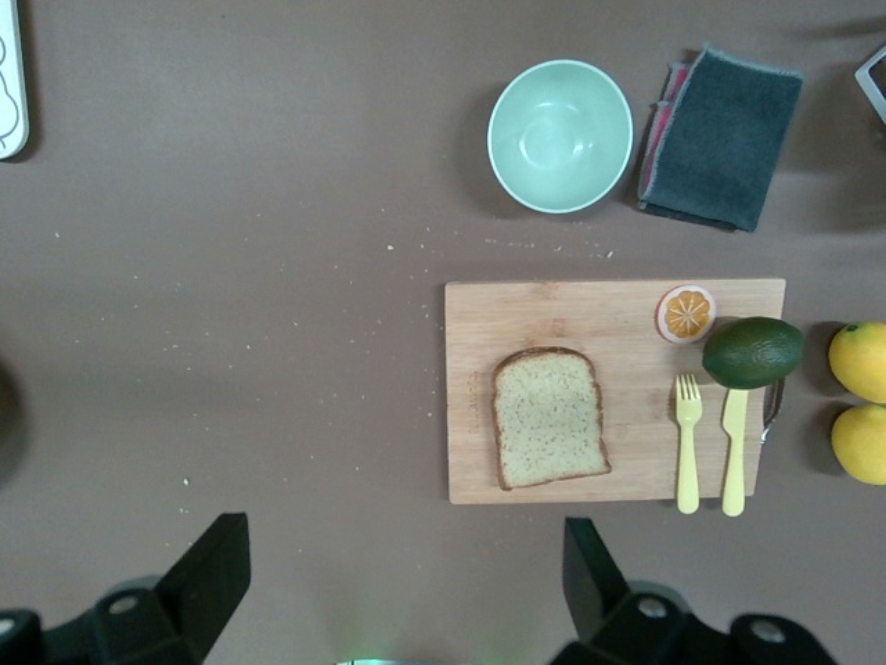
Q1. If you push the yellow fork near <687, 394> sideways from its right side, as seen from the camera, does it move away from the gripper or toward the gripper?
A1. Toward the gripper

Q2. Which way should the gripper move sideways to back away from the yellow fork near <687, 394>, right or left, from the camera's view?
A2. Left

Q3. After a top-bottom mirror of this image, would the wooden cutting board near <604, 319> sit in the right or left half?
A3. Right

